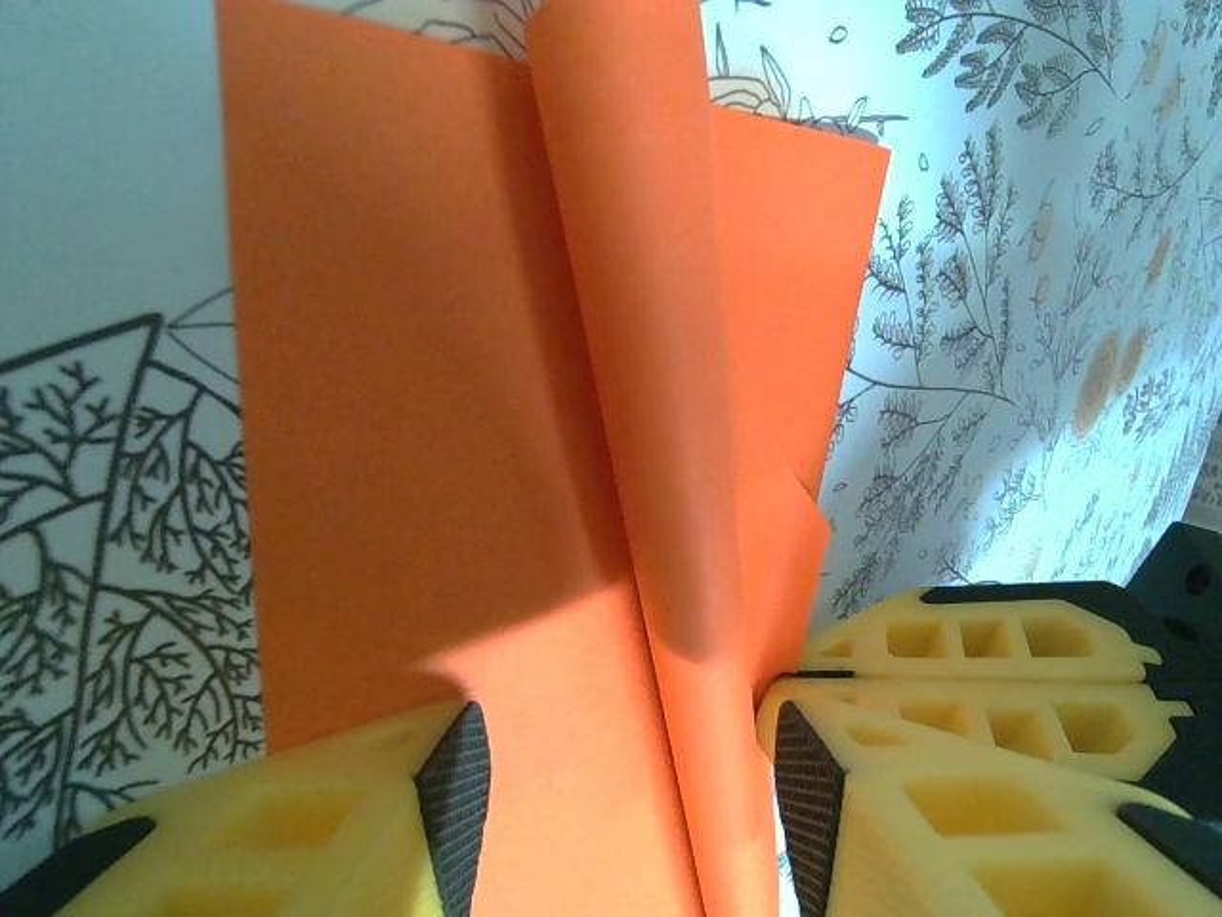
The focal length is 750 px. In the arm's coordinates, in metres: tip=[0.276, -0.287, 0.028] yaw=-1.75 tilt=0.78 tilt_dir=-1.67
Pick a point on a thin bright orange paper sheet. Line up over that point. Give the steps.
Thin bright orange paper sheet: at (548, 291)
Spot straight below the gripper: (565, 684)
Error right in the image: about 0.001 m
Error up in the image: about 0.053 m
Image right, in the arm's axes = (cos(yaw), sin(yaw)) = (cos(-1.75), sin(-1.75)) = (-0.178, -0.984)
Image up, in the arm's axes = (-sin(yaw), cos(yaw)) = (0.984, -0.178)
Move = error right * image right + error up * image up = 0.001 * (-0.178, -0.984) + 0.053 * (0.984, -0.178) = (0.052, -0.010) m
New position = tip + move = (0.276, -0.287) + (0.052, -0.010) = (0.328, -0.297) m
Distance to move = sqrt(0.052^2 + (-0.010)^2) = 0.053 m
Lined up already (within 0.02 m)? 0.053 >= 0.02, so no
